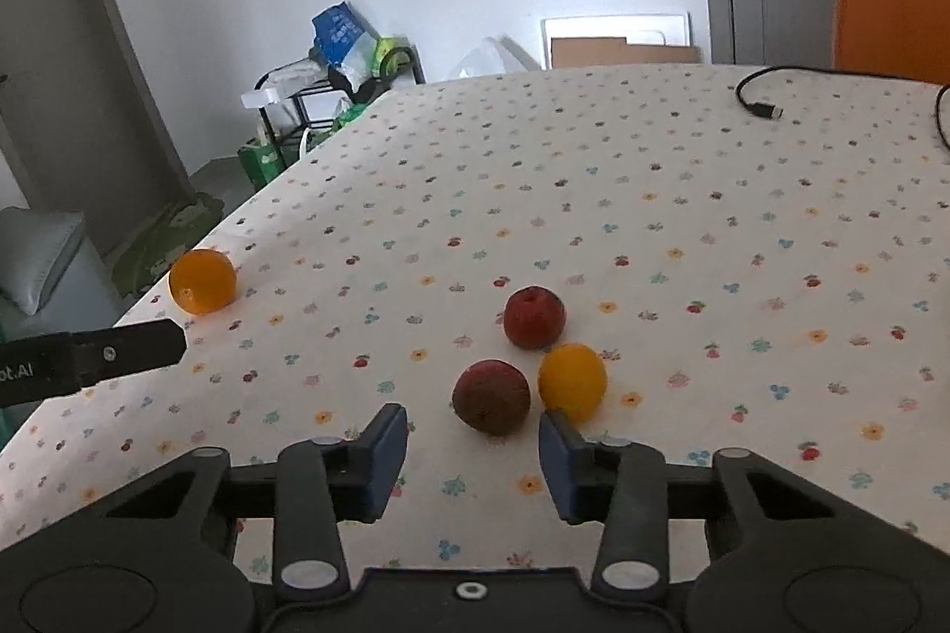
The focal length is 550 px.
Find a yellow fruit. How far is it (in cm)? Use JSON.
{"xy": [571, 380], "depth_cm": 17.8}
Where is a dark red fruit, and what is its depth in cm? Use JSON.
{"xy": [491, 397], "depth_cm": 18.0}
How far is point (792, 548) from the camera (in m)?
0.056
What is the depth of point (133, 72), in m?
2.066
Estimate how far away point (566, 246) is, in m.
0.267
